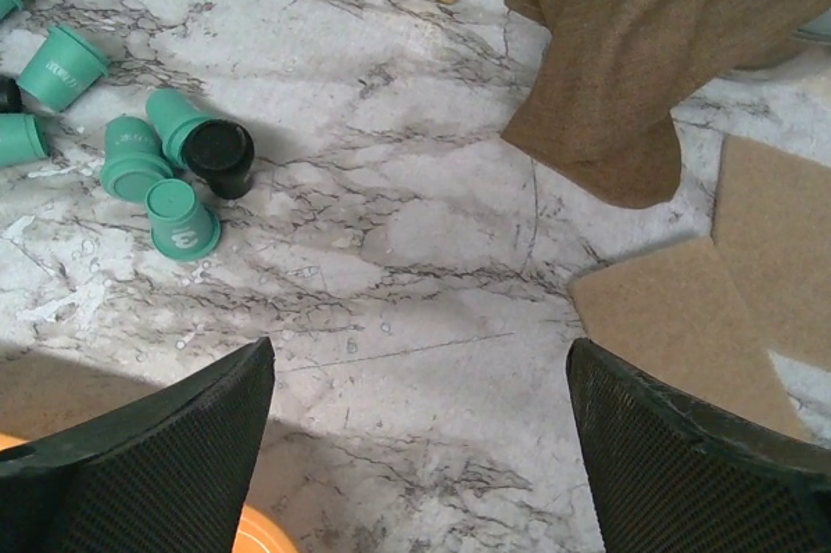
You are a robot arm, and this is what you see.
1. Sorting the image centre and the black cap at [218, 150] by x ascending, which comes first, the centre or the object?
the object
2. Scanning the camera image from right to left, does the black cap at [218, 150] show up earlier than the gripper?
no
